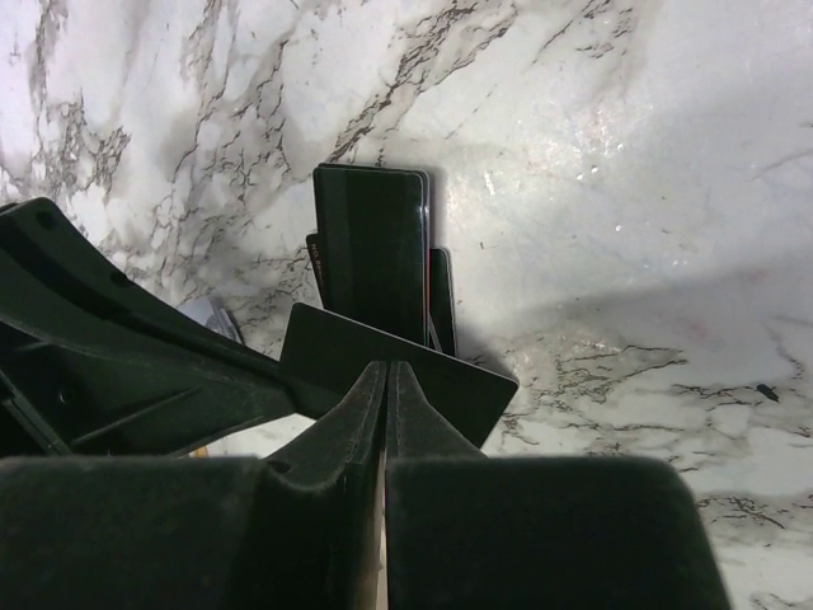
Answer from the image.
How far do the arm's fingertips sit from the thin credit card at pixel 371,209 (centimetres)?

7cm from the fingertips.

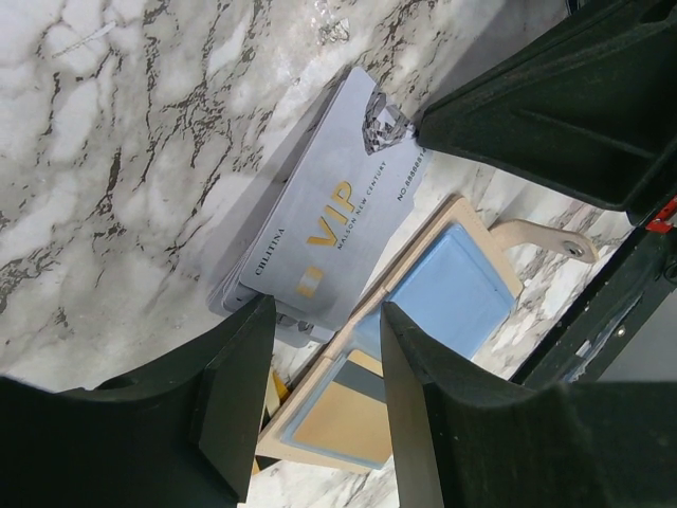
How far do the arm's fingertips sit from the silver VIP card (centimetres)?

4cm from the fingertips.

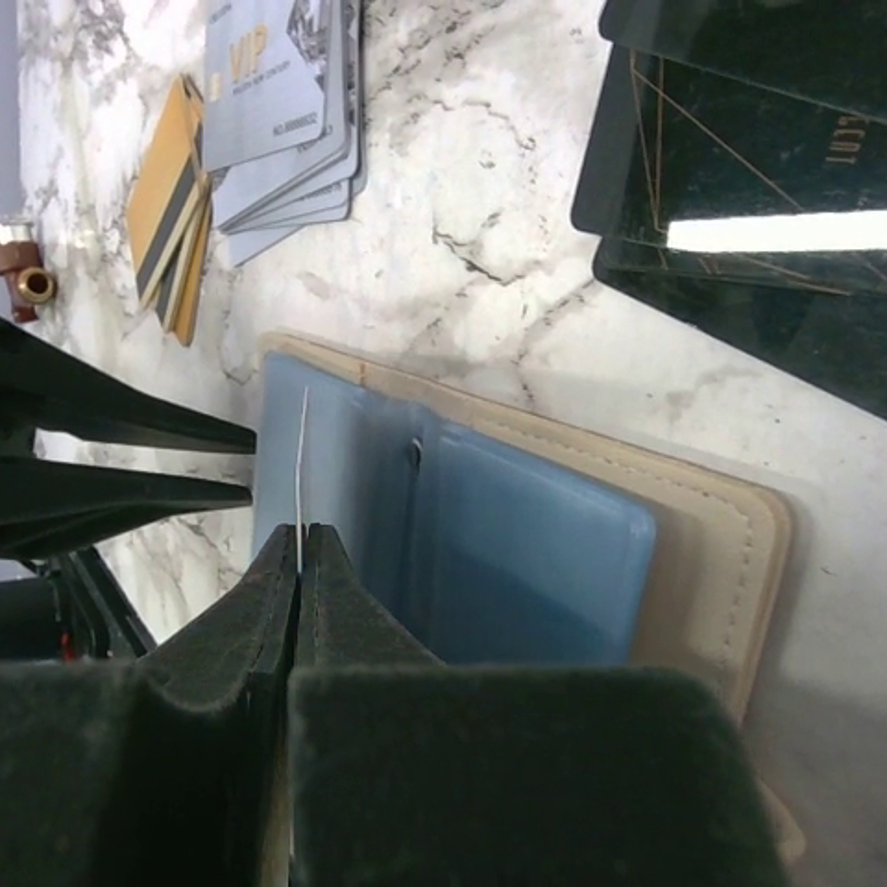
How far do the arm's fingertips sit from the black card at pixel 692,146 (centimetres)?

10cm from the fingertips.

